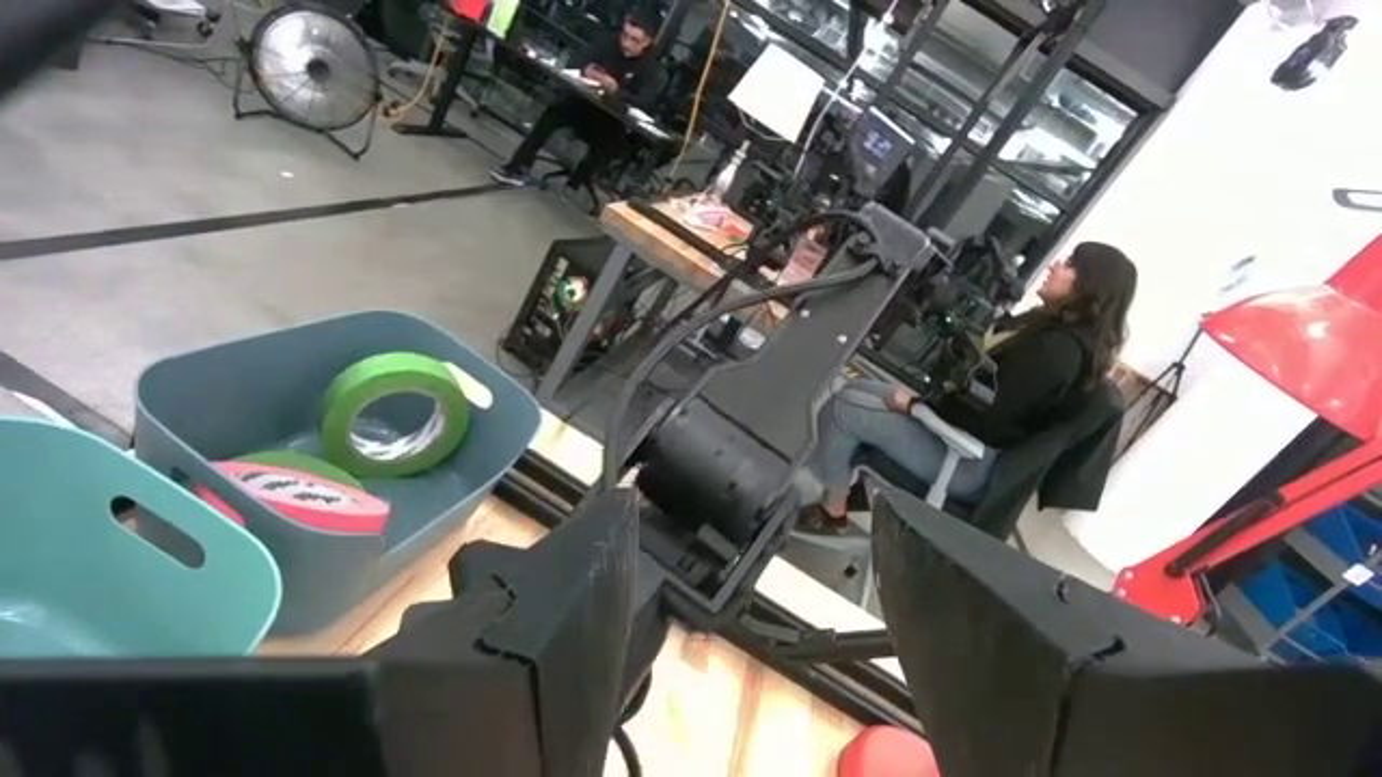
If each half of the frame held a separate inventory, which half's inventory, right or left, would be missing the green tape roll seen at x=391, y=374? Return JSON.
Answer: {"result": "right"}
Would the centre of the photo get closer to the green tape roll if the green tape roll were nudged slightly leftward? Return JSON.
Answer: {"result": "no"}
